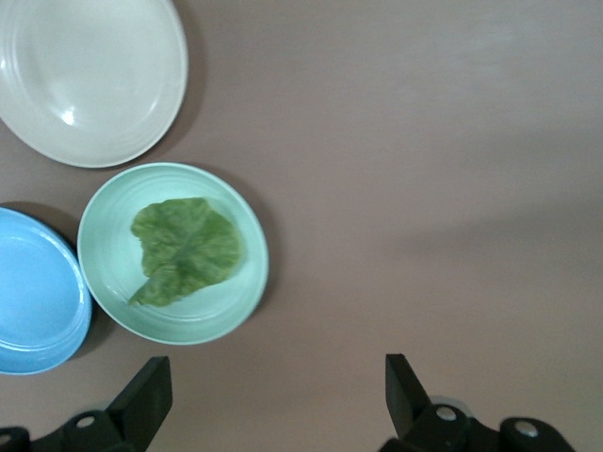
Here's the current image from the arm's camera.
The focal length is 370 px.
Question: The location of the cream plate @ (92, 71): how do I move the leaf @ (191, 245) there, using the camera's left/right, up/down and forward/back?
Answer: 8.5 cm left, 16.9 cm up, 3.4 cm back.

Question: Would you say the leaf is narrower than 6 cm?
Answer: No.

